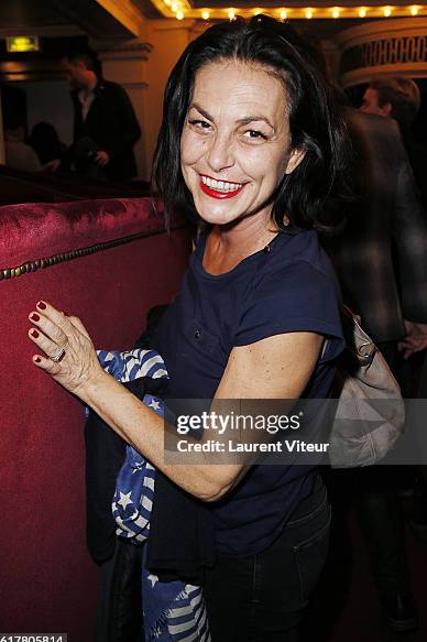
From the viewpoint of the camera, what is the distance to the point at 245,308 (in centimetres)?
81

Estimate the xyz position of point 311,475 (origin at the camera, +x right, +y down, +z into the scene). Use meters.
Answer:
(0.18, 0.29, 1.06)

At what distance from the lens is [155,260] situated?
1350 millimetres

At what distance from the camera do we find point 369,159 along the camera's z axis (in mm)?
1797

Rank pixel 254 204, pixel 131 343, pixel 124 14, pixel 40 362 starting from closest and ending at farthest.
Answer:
1. pixel 40 362
2. pixel 254 204
3. pixel 131 343
4. pixel 124 14

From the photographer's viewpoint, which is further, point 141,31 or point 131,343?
point 141,31

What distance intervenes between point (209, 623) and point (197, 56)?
0.99 metres

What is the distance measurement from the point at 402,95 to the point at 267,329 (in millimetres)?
1834

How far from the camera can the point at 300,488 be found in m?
1.01

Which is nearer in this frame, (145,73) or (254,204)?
(254,204)

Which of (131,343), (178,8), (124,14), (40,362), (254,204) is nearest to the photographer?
(40,362)

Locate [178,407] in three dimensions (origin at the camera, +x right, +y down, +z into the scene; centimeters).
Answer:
(-6, 14, 92)

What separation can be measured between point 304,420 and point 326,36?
7.83m

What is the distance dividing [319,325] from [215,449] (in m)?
0.23

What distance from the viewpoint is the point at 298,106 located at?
2.84ft

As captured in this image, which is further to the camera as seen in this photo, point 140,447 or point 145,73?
point 145,73

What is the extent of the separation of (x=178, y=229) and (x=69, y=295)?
0.85m

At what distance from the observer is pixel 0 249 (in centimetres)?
62

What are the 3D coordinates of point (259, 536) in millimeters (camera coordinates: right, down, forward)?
(78, 366, 967)

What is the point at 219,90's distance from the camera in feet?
2.76

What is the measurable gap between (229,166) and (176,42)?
6678 millimetres

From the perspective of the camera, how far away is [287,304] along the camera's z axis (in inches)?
29.8

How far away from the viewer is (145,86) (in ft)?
21.8
